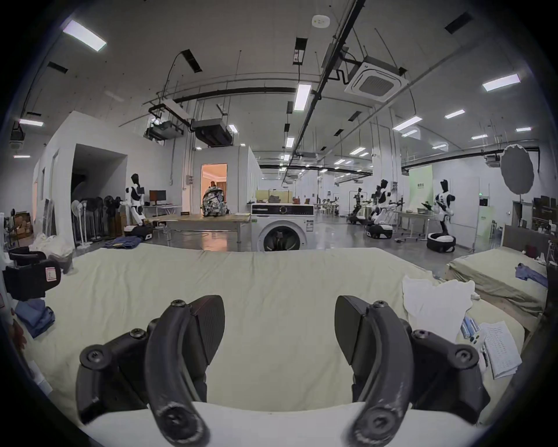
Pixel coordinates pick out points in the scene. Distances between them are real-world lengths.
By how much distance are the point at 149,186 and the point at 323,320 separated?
619.5 cm

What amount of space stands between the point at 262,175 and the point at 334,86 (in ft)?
17.025

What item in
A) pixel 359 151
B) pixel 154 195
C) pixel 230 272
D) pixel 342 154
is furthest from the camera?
pixel 342 154

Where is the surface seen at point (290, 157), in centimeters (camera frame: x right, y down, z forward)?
(58.7, -326.7, 779.9)

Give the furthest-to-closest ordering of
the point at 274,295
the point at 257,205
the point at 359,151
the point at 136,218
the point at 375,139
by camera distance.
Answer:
the point at 359,151 → the point at 375,139 → the point at 136,218 → the point at 257,205 → the point at 274,295

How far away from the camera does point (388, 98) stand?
2.378m

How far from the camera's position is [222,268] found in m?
0.719

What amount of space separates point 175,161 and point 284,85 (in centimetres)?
470.0

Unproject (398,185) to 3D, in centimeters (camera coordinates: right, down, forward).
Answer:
(487.6, -154.1, 549.0)

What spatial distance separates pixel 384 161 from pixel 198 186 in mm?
7606

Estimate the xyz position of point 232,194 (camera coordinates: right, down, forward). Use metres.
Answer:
(-1.831, -1.150, 6.310)

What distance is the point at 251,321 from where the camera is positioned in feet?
1.274

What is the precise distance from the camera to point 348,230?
5227 mm

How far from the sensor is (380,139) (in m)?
5.372

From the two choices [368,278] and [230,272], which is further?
[230,272]

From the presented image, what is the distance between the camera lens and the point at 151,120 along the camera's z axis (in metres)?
3.845

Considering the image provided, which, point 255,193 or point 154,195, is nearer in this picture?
point 154,195

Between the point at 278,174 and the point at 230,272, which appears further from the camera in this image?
the point at 278,174

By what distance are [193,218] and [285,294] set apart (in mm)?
1134

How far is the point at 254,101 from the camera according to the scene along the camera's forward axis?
569.6 centimetres

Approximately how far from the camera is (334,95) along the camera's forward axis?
497.2 centimetres

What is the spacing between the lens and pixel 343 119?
22.748 ft

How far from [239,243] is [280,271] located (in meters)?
0.957
